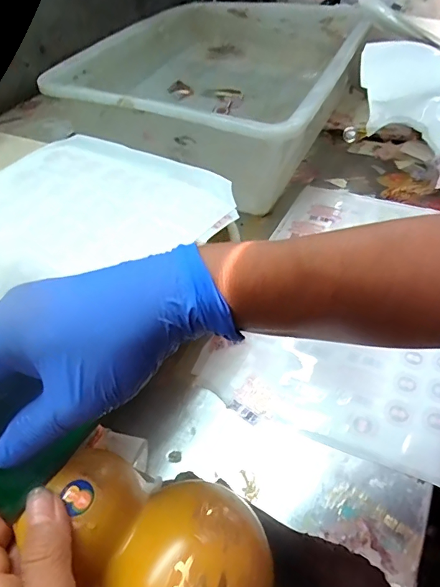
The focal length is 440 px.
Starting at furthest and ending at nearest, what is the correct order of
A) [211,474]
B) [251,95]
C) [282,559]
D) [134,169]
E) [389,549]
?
[251,95]
[134,169]
[211,474]
[389,549]
[282,559]

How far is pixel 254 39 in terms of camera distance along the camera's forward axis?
807mm

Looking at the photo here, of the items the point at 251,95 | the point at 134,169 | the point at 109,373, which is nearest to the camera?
the point at 109,373

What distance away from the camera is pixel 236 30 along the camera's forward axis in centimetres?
81.8

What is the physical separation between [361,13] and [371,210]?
0.34 metres

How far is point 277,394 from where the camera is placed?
0.42 metres

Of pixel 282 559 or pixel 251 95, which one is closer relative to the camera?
pixel 282 559

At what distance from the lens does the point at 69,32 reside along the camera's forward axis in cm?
94.6

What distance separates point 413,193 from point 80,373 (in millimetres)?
610

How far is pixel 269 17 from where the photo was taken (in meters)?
0.81

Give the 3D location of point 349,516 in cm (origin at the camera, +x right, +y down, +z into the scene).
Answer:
(10.3, 17.7, 34.2)

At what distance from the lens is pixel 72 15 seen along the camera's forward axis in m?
0.93

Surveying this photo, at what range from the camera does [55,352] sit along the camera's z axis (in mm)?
181

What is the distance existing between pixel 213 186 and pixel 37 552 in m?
0.35

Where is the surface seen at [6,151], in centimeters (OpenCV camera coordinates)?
(-24.3, -16.1, 50.1)

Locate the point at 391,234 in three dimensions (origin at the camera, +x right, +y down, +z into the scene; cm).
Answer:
(8.7, -3.0, 22.5)

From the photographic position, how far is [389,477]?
360mm

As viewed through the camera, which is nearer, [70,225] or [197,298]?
[197,298]

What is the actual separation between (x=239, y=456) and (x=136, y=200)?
0.854 feet

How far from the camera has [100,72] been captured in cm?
66.7

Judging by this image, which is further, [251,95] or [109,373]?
[251,95]

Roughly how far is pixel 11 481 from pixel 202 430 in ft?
0.71

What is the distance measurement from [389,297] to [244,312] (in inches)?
3.03
